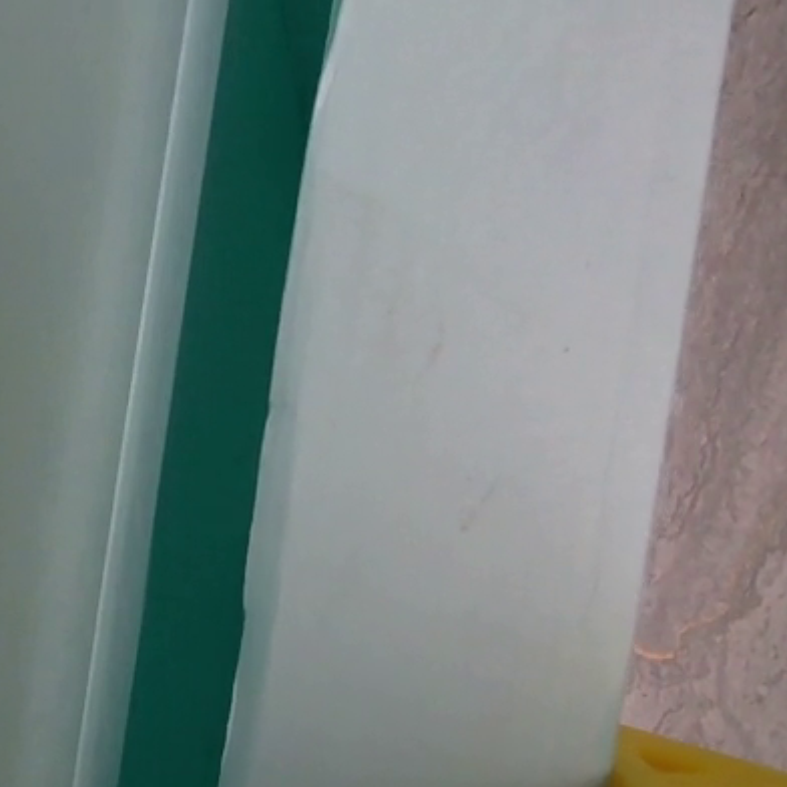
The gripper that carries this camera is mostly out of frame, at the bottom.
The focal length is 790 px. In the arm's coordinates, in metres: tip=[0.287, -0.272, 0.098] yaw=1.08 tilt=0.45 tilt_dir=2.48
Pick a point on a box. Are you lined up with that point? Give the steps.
Box: pixel (458, 490)
Where the gripper would land: (318, 767)
Gap right in the image ≈ 0.010 m
Gap up in the image ≈ 0.034 m
Image right, in the arm's axes = (cos(yaw), sin(yaw)) = (cos(1.08), sin(1.08)) = (0.471, 0.882)
Image up, in the arm's axes = (-sin(yaw), cos(yaw)) = (-0.882, 0.471)
Move = gap right × image right + gap up × image up = 0.010 × (0.471, 0.882) + 0.034 × (-0.882, 0.471) = (-0.025, 0.025) m
Target = tip + move = (0.287, -0.272) + (-0.025, 0.025) = (0.262, -0.247) m
Length of the move = √((-0.025)² + 0.025²) = 0.035 m
Lined up (within 0.02 m)? 0.035 ≥ 0.02, so no
